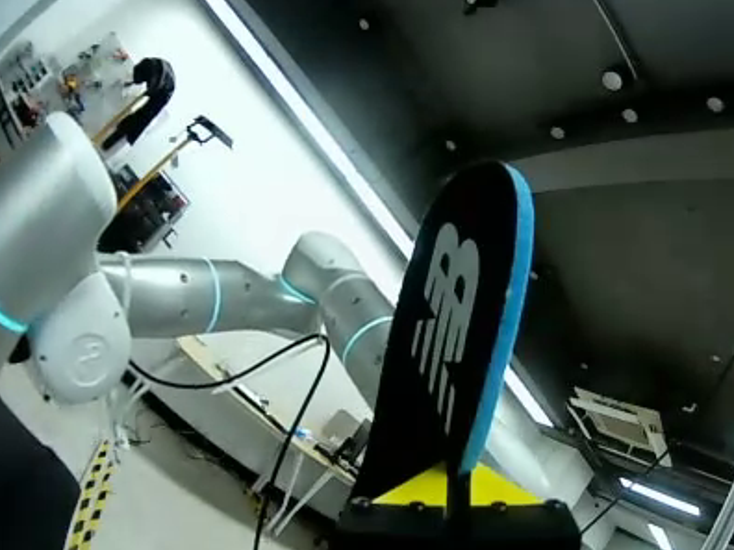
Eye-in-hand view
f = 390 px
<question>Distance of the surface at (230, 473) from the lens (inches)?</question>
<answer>Approx. 116.2 in</answer>
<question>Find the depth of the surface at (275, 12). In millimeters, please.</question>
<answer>Approx. 2596 mm</answer>
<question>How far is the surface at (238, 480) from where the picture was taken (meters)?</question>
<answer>Approx. 2.924 m</answer>
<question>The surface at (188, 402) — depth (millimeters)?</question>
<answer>Approx. 2895 mm</answer>
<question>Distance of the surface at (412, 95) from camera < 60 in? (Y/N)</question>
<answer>N</answer>
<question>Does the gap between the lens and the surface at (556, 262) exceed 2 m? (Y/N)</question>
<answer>Y</answer>
